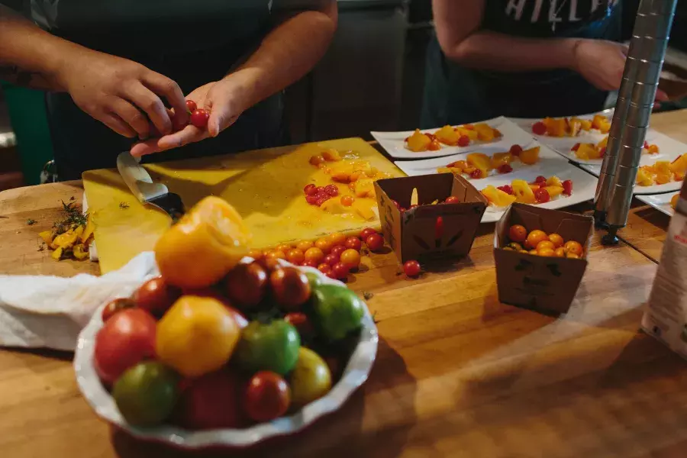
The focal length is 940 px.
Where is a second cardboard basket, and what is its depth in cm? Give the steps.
Location: (429, 217)
Opposite edges: (379, 212), (479, 220)
Size in the image = sqrt((479 - 379)**2 + (220 - 212)**2) = 100 px
Real size ~ 11.9 cm
Distance = focal length * real size / size in the image = 940 * 11.9 / 100 = 111.9 cm
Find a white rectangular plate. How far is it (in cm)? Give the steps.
Location: (517, 173)
Opposite edges: (394, 162), (597, 181)
Size in the image = sqrt((597 - 394)**2 + (181 - 162)**2) = 204 px
Real size ~ 30.9 cm
Distance = focal length * real size / size in the image = 940 * 30.9 / 204 = 142.4 cm
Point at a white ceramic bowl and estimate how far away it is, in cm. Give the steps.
Location: (225, 437)
Opposite edges: (88, 400), (365, 379)
Size in the image = sqrt((365 - 88)**2 + (400 - 379)**2) = 278 px
Real size ~ 24.3 cm
Distance = focal length * real size / size in the image = 940 * 24.3 / 278 = 82.2 cm
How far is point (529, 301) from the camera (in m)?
1.04
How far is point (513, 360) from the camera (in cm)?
96.8
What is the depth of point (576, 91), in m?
1.74
